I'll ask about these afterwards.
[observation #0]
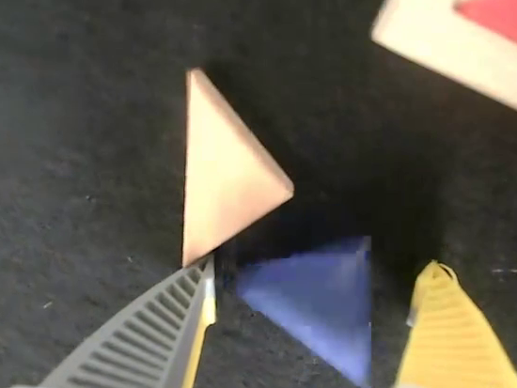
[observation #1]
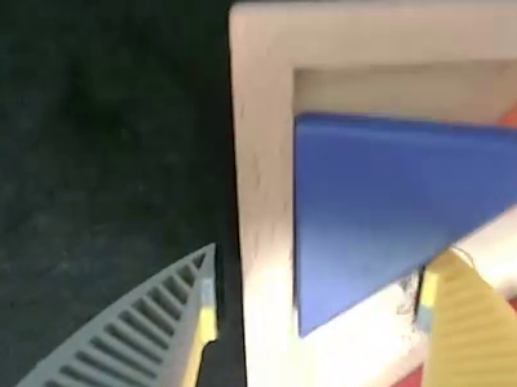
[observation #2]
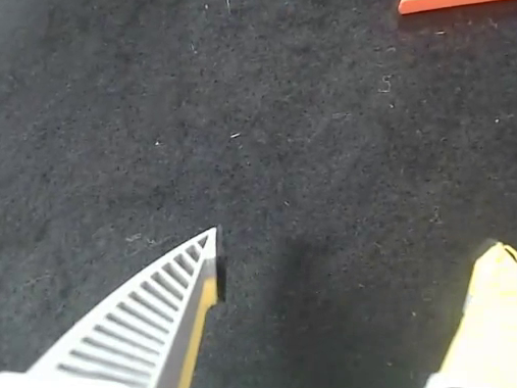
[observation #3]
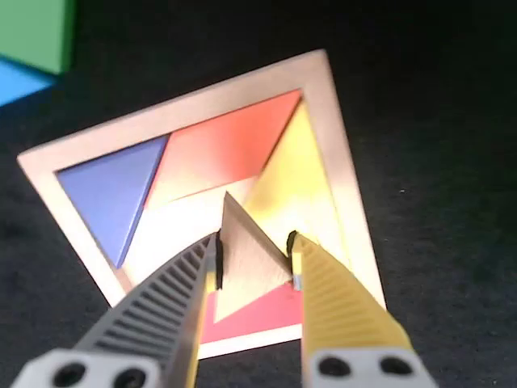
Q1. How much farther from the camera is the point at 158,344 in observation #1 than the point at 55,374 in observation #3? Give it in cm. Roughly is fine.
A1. 3 centimetres

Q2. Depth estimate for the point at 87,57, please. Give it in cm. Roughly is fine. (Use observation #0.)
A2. Around 9 centimetres

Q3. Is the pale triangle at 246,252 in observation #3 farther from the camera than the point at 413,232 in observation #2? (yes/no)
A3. No

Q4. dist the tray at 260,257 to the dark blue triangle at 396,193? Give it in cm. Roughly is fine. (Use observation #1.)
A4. Around 3 centimetres

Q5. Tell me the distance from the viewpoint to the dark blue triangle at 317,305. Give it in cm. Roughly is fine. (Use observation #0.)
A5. Around 11 centimetres

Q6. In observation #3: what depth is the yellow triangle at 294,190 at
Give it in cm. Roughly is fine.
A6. Around 15 centimetres

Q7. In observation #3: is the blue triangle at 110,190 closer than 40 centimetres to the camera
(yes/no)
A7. Yes

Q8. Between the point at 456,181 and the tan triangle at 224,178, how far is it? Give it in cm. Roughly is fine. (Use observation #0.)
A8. Around 6 centimetres

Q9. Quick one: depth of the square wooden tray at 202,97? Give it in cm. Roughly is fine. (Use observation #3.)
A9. Around 14 centimetres

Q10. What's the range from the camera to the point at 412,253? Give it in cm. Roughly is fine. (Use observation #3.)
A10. Around 16 centimetres

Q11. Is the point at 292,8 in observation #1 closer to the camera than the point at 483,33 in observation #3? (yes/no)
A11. Yes

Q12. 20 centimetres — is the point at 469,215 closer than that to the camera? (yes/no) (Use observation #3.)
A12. Yes

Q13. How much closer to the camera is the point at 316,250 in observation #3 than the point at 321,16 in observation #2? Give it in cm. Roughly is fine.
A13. 4 centimetres

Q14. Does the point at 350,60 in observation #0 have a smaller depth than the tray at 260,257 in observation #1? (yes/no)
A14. Yes

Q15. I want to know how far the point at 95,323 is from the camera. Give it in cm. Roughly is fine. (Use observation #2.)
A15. Around 9 centimetres

